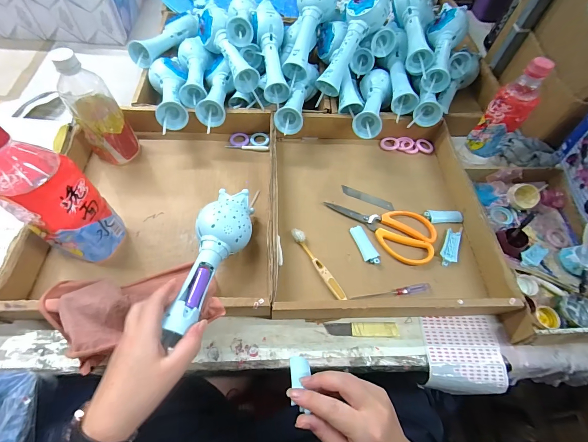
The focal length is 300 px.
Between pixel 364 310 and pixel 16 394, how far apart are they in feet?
1.356

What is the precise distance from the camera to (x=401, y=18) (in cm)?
60.4

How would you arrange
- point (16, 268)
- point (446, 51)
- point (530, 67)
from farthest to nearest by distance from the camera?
point (446, 51) → point (530, 67) → point (16, 268)

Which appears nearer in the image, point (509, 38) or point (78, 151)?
point (78, 151)

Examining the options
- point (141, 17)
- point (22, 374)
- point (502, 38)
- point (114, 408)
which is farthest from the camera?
point (141, 17)

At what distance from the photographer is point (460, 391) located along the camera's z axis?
1.374ft

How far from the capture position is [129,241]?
18.43 inches

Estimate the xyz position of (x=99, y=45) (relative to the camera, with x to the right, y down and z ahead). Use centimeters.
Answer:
(-47.6, -42.9, 72.6)

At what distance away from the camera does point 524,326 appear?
0.403m

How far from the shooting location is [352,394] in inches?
11.10

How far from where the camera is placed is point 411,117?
1.856 ft

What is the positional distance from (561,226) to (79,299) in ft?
2.477

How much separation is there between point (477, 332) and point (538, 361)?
0.290 feet

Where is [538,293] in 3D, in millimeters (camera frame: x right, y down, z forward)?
(389, 115, 471)

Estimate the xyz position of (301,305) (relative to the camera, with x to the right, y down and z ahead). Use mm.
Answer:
(10, 109, 381)

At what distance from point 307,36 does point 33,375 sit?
26.54 inches

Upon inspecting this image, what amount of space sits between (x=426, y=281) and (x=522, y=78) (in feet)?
1.153

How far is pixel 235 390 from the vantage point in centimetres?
58.9

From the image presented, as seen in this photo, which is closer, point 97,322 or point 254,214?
point 97,322

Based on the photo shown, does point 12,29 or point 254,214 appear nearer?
point 254,214

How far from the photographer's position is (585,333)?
40.0cm

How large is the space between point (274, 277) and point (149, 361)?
173 mm

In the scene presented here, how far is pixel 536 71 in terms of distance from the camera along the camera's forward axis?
17.11 inches
